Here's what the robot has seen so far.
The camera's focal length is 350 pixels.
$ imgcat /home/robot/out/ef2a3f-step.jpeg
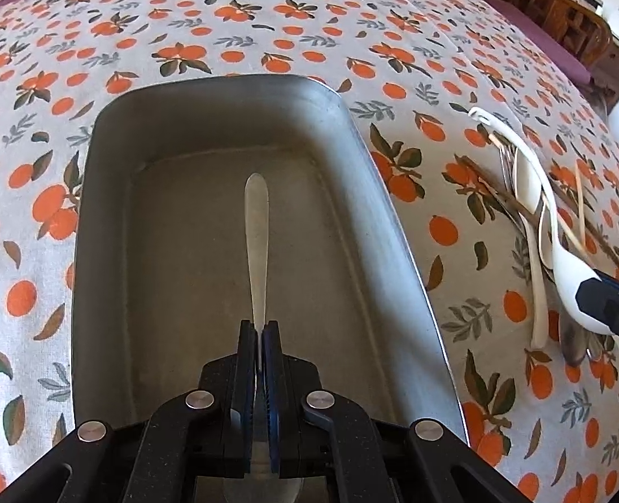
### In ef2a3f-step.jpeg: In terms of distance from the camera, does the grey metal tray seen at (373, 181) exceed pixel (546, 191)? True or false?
false

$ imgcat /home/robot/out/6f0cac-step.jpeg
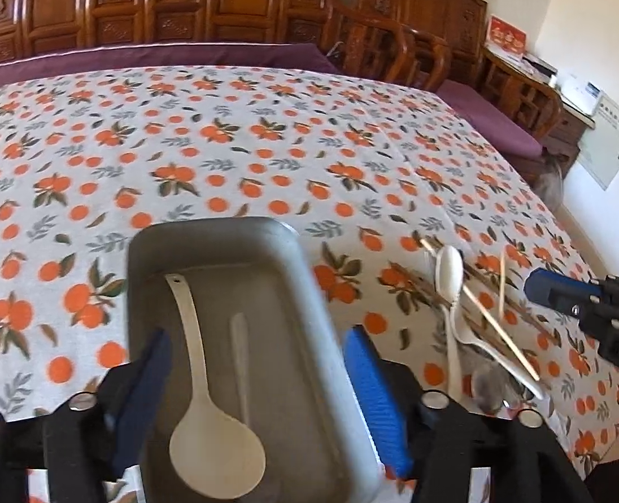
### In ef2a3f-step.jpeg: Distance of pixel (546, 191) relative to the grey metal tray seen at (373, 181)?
about 6.5 inches

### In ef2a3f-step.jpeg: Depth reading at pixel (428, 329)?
about 4.6 inches

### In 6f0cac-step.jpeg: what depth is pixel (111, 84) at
about 18.6 inches

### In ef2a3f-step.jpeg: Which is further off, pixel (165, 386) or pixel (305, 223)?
pixel (305, 223)

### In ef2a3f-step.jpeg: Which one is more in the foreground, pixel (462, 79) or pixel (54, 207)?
pixel (54, 207)

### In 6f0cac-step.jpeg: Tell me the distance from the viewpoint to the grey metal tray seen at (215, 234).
about 9.9 inches

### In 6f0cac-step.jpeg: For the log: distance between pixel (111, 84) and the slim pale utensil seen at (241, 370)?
about 20.8 inches

